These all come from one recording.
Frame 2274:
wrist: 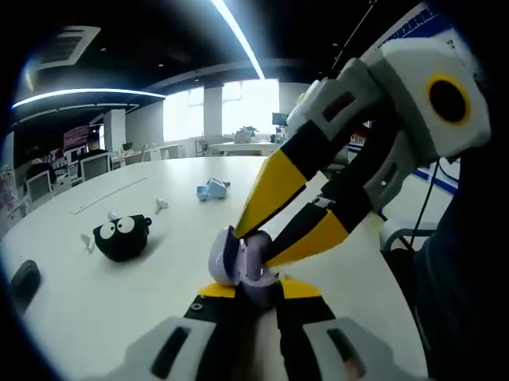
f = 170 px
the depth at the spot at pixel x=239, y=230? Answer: 0.080 m
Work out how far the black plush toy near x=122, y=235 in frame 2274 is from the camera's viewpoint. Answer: 0.124 m
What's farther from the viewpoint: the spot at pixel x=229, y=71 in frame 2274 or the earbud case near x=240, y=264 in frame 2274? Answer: The spot at pixel x=229, y=71 in frame 2274
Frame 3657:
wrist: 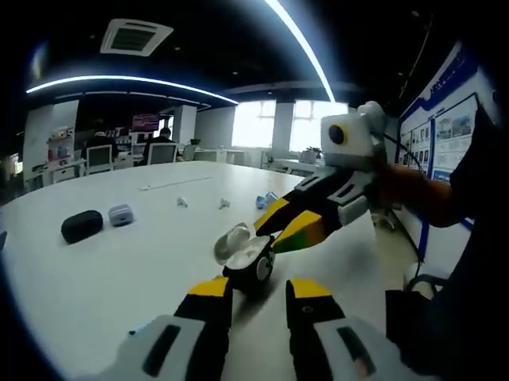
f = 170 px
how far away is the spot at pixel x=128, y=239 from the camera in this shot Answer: 0.182 m
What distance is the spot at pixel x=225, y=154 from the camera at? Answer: 4.197 m
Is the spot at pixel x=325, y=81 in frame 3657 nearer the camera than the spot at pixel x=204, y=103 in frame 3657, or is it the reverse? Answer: The spot at pixel x=325, y=81 in frame 3657
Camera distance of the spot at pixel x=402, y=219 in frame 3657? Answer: 2.122 m
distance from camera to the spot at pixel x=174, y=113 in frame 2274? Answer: 4.399 m
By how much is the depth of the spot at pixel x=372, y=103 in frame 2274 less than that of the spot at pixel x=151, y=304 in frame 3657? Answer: 0.038 m
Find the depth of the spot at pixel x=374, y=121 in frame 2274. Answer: 0.079 m
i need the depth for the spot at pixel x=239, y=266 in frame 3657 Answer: 0.123 m
